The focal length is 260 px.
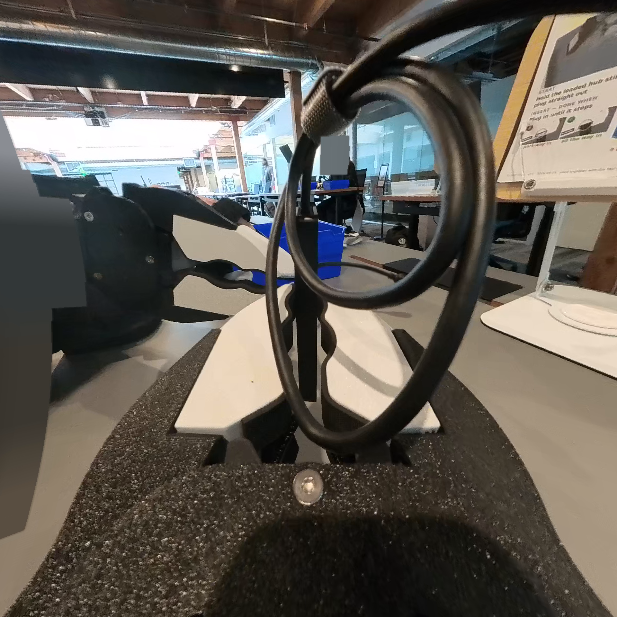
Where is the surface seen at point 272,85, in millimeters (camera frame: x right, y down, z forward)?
(-660, -4038, 4684)

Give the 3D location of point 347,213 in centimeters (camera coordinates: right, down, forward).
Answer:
(55.8, -135.1, 367.0)

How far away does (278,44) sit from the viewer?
4.19 m

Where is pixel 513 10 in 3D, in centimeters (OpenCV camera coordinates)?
(3.3, -4.7, 4.1)

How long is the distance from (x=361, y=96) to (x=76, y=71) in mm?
5778

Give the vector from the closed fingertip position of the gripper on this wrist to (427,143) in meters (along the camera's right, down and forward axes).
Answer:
(1.914, -2.641, 4.007)

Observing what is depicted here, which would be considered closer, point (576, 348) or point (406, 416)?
point (406, 416)

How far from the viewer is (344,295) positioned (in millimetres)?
68

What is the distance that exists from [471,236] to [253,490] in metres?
0.06

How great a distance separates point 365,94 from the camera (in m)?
0.06

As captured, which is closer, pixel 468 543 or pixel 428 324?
pixel 468 543

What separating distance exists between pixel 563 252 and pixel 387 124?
11.972 feet

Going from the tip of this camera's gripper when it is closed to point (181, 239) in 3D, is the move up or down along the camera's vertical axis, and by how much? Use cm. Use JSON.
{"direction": "up", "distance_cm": 3.5}

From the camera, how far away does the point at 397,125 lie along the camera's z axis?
15.156 feet

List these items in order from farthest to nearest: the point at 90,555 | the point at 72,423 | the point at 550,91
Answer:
the point at 550,91, the point at 72,423, the point at 90,555

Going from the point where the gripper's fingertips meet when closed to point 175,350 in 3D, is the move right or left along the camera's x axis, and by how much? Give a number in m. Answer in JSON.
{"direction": "left", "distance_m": 0.177}

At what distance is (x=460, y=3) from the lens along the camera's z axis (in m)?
0.04

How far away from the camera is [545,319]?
1.119ft

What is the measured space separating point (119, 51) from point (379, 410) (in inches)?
212.75

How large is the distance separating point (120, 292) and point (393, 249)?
69.1 cm

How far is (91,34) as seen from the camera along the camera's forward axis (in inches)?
124.98

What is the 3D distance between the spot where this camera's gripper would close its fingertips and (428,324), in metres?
0.27

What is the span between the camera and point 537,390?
0.784ft

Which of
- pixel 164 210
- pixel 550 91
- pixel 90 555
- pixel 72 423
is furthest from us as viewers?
pixel 550 91

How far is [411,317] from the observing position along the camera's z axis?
1.241 feet

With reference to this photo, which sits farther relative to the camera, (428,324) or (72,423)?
(428,324)

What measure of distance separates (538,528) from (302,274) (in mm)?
75
